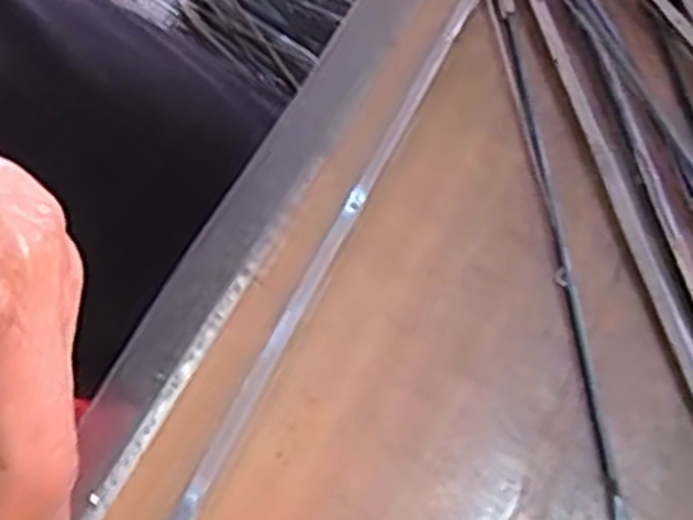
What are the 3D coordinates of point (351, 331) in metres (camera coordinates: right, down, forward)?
(0.001, 0.018, 0.244)

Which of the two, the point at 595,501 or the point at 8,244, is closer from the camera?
the point at 8,244

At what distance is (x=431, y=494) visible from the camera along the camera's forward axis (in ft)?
0.742

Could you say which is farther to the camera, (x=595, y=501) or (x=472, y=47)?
(x=472, y=47)

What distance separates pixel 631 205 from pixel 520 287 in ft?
0.126

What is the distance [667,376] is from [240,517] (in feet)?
0.357

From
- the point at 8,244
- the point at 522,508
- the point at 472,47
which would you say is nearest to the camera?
the point at 8,244

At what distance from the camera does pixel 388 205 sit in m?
0.260

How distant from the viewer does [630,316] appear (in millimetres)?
249

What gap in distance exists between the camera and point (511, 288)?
25.1 cm

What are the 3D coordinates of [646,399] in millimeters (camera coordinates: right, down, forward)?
(72, 33, 240)

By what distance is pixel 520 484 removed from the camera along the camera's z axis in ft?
0.748

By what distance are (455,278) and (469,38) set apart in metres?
0.074

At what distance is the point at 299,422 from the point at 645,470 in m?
0.081

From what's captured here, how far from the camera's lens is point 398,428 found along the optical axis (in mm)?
233

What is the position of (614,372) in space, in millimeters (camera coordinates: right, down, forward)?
(65, 27, 243)

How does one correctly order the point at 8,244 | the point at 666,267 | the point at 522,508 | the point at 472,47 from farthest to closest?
1. the point at 472,47
2. the point at 666,267
3. the point at 522,508
4. the point at 8,244

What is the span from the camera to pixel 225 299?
0.793 feet

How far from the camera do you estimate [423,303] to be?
9.82 inches

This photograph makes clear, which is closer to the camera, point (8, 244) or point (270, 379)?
point (8, 244)

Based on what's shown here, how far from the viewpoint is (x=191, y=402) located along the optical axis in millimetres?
232

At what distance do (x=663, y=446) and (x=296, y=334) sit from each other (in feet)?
0.298

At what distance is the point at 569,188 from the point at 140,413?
0.126 meters
